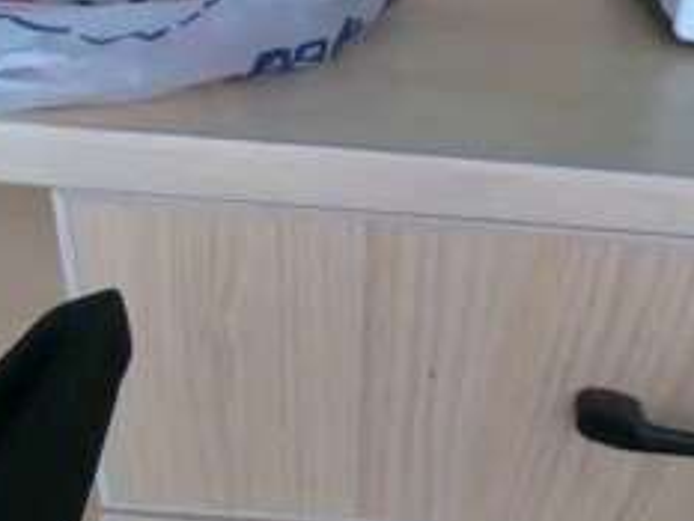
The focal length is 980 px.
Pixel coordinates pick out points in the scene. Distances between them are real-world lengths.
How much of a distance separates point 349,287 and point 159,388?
80mm

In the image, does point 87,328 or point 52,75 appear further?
point 52,75

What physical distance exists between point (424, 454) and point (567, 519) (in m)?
0.063

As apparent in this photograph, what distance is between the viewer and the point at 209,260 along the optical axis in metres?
0.295

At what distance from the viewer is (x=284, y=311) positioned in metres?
0.303

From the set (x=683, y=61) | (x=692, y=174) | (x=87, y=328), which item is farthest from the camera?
(x=683, y=61)

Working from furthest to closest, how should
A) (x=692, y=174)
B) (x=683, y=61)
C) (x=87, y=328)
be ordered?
(x=683, y=61) → (x=692, y=174) → (x=87, y=328)

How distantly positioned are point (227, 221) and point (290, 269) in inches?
0.93

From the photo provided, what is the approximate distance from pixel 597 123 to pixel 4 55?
166mm

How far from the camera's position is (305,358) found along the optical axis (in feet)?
1.028

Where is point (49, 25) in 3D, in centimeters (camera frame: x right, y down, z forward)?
(-7.8, -6.1, 26.6)

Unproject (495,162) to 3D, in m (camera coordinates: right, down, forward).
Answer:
(0.040, -0.026, 0.266)

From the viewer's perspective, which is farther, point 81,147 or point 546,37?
point 546,37

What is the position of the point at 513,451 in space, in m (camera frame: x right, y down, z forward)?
(0.057, 0.067, 0.328)

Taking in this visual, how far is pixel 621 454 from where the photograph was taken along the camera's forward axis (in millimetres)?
323

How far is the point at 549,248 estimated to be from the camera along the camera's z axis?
281mm

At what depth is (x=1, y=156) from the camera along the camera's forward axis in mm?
280

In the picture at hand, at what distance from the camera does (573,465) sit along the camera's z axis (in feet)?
1.081

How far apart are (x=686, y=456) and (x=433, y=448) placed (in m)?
0.086

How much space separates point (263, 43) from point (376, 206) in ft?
0.198

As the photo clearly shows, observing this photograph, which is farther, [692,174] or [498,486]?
[498,486]

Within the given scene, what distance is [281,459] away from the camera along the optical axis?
0.341 meters

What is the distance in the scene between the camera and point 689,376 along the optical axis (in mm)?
302
